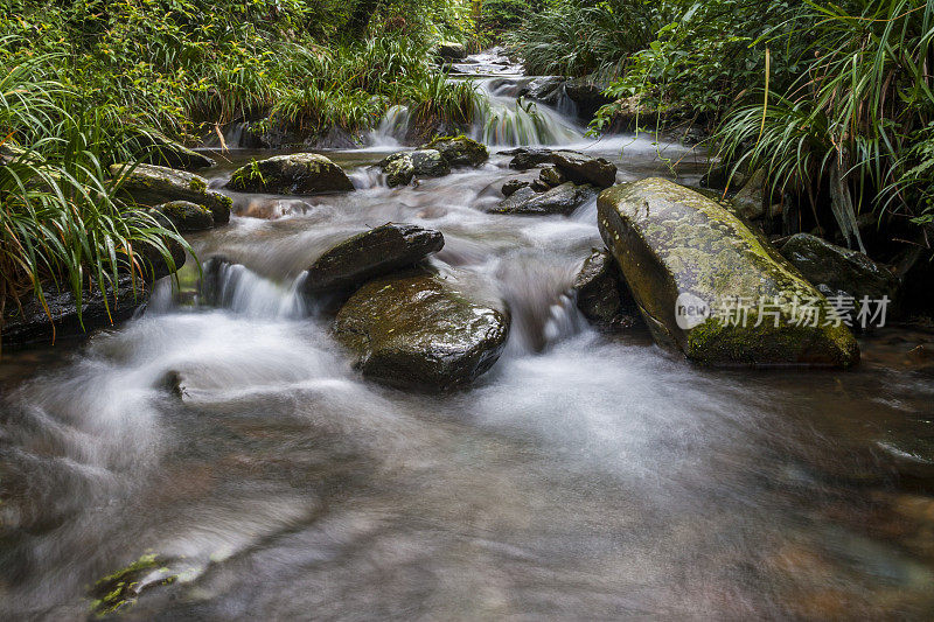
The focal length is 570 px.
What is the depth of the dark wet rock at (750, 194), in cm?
419.1
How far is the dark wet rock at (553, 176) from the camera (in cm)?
571.5
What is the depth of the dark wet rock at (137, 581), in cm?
160.6
